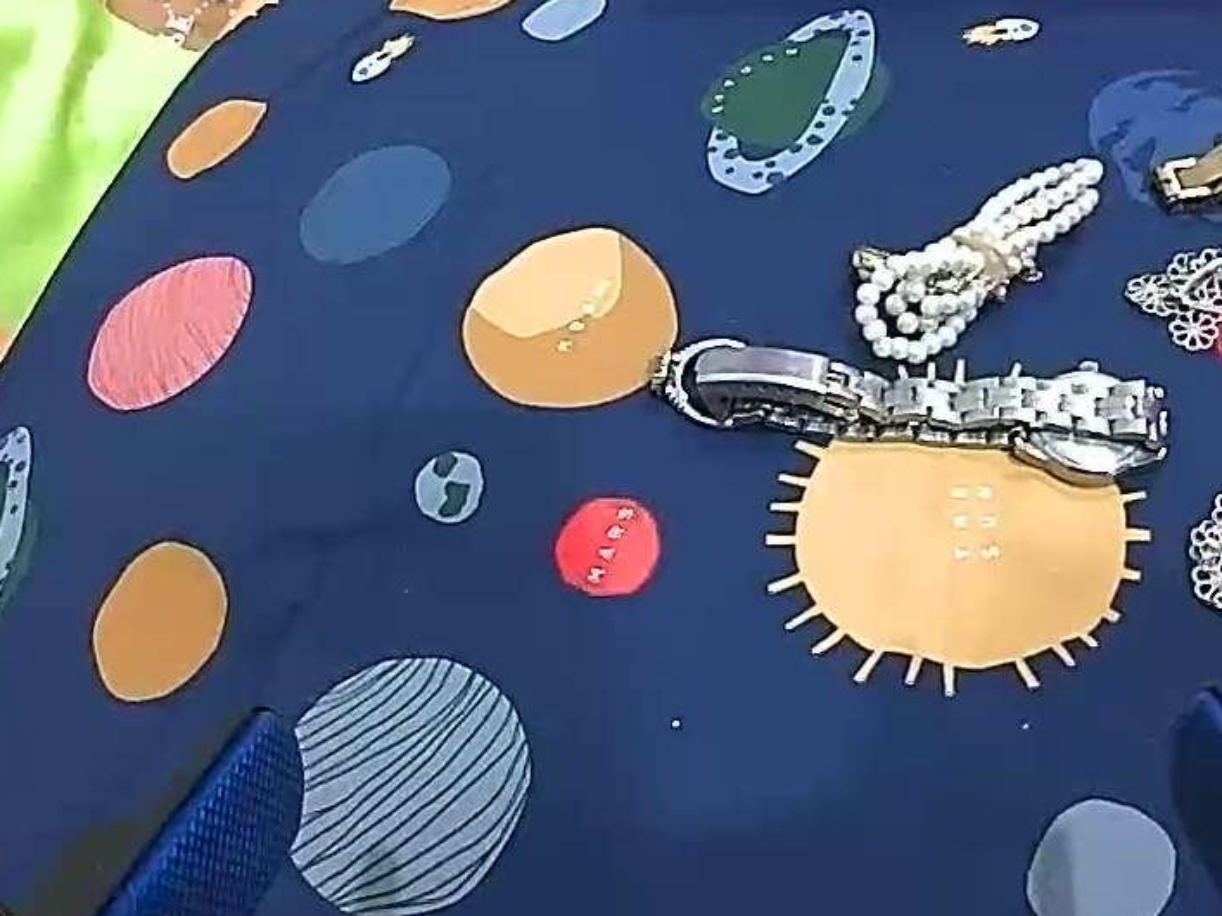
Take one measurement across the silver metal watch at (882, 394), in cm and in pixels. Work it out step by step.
Physical size ≈ 9.7 cm
Edges: (666, 362), (1163, 437)
Size in the image = √((1163 − 666)² + (437 − 362)²) = 503 px
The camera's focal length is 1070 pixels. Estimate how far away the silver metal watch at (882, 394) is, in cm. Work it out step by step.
Depth = focal length × physical size / size in the image = 1070 × 9.7 / 503 = 20.6 cm
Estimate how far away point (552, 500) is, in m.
0.200
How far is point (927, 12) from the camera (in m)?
0.279
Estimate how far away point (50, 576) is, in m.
0.201
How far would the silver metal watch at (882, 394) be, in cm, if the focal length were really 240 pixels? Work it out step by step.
Depth = focal length × physical size / size in the image = 240 × 9.7 / 503 = 4.6 cm
